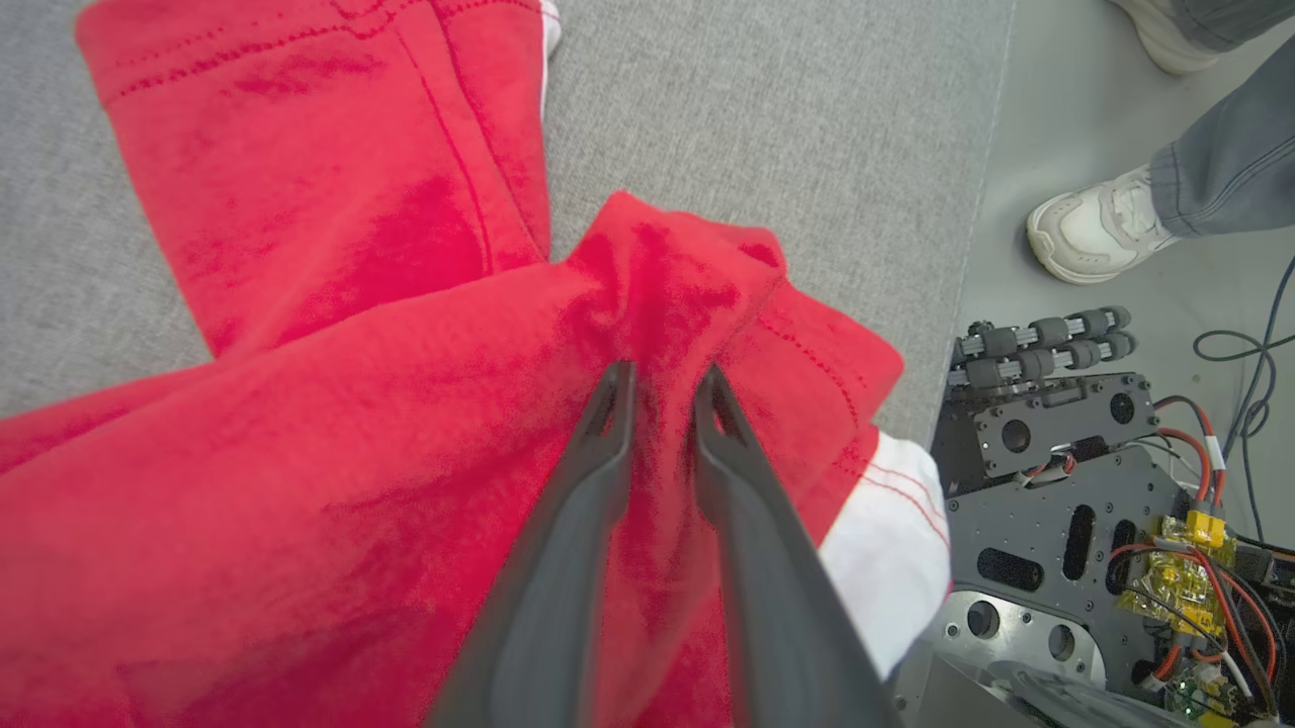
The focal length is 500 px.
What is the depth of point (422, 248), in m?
0.106
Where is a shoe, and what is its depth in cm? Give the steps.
Location: (1095, 231)
Edges: (1038, 257), (1153, 206)
Apparent size = sqrt((1153 - 1038)**2 + (257 - 206)**2) = 126 px
Actual size ~ 13.5 cm
Depth = focal length * actual size / apparent size = 500 * 13.5 / 126 = 53.6 cm
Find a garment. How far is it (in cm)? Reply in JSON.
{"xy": [267, 502], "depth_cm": 8.5}
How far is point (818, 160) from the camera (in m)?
0.150
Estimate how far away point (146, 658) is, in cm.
8.3
